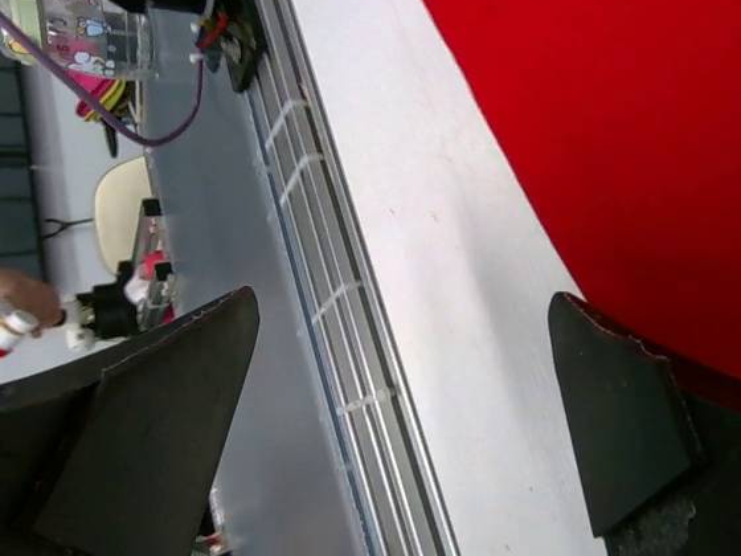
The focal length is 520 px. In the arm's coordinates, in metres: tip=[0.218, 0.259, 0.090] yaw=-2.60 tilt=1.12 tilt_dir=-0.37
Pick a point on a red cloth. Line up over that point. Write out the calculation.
Red cloth: pixel (654, 65)
Where the gripper would land: (560, 280)
Offset right in the image ≈ 0.036 m
Offset up in the image ≈ 0.071 m
Image right, in the arm's axes = (cos(yaw), sin(yaw)) = (cos(-2.60), sin(-2.60)) = (-0.857, -0.516)
Image up, in the arm's axes = (-sin(yaw), cos(yaw)) = (0.516, -0.857)
Move = offset right × image right + offset up × image up = 0.036 × (-0.857, -0.516) + 0.071 × (0.516, -0.857) = (0.006, -0.079) m
Target = tip + move = (0.218, 0.259) + (0.006, -0.079) = (0.224, 0.180) m
Distance to move = √(0.006² + (-0.079)²) = 0.079 m
Lined up already (within 0.02 m)? 0.079 ≥ 0.02, so no
